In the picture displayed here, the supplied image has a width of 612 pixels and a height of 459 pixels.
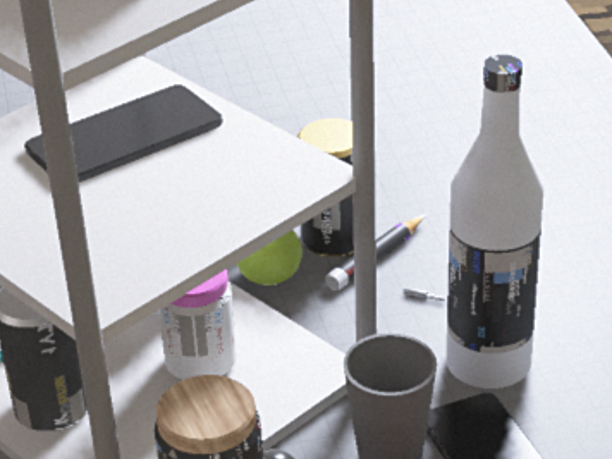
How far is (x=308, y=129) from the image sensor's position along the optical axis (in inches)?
56.70

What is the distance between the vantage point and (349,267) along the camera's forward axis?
1438 mm

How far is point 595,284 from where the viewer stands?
1.431 meters

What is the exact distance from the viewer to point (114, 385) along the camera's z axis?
132.1 cm

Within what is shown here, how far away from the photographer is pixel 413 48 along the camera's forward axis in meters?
1.802

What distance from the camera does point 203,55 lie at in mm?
1807

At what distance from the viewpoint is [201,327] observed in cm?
127.8

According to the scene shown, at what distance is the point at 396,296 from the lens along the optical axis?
1427mm

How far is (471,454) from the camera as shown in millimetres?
1244
